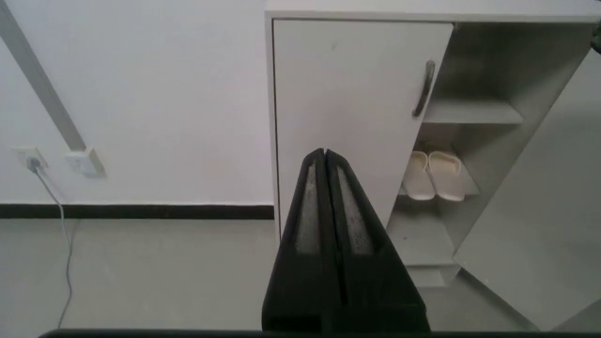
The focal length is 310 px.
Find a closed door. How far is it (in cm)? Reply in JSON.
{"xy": [357, 84], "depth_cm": 43.4}
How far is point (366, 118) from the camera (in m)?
0.472
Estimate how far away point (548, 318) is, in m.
0.649
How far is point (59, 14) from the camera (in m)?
0.616
